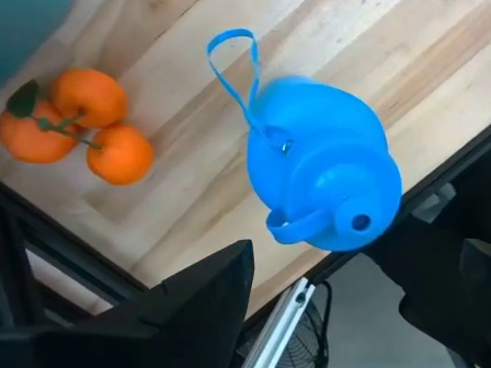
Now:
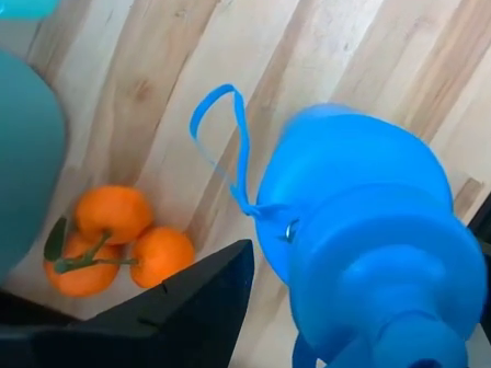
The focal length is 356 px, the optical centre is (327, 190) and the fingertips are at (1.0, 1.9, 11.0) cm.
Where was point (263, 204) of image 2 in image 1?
[268, 123]
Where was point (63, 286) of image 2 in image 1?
[14, 143]
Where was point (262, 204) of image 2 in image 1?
[267, 123]
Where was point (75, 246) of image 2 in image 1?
[42, 112]
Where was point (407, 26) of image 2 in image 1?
[390, 45]
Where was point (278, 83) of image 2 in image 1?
[277, 46]
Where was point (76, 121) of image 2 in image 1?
out of view
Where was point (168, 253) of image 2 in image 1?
[133, 150]
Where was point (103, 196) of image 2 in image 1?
[91, 78]
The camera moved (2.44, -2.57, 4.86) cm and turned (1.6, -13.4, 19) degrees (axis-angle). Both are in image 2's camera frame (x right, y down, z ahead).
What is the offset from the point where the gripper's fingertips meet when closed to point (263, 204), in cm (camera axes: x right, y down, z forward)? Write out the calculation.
Same point in image 1: (268, 123)
Lens distortion: small
With the camera's turn undone = (268, 123) rotated by (-1.6, 13.4, -19) degrees = (334, 143)
Disparity in x = 334 - 263 = 71 px
Pixels from centre = 334 - 327 = 7 px
Depth = (focal length * move right - pixels from centre * move ahead) / disparity = (356 * 2.44 - 7 * 4.86) / 71 = (868.64 - 34.02) / 71 = 834.62 / 71 = 11.8 cm
Right of the camera = (x - centre x) * depth / focal length = (263 - 327) * 11.8 / 356 = -2.1 cm
Down from the camera = (y - centre y) * depth / focal length = (204 - 190) * 11.8 / 356 = 0.5 cm
Offset = (right, down, depth) - fingertips = (-2.1, 0.5, 11.8) - (1.0, 1.9, 11.0) = (-3.1, -1.4, 0.8) cm
Is that point where the fingertips would close? maybe
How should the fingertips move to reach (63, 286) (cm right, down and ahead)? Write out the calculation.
Same point in image 1: (14, 143)
Lens distortion: small
With the camera's turn undone = (14, 143) rotated by (-1.6, 13.4, -19) degrees = (140, 236)
Disparity in x = 140 - 63 = 77 px
Pixels from centre = 140 - 327 = -187 px
Depth = (focal length * move right - pixels from centre * move ahead) / disparity = (356 * 2.44 - (-187) * 4.86) / 77 = (868.64 - (-908.82)) / 77 = 1777.46 / 77 = 23.1 cm
Right of the camera ≈ -17.4 cm
Down from the camera ≈ 6.4 cm
Offset = (right, down, depth) - fingertips = (-17.4, 6.4, 23.1) - (1.0, 1.9, 11.0) = (-18.4, 4.5, 12.1) cm
Is that point where the fingertips would close? no
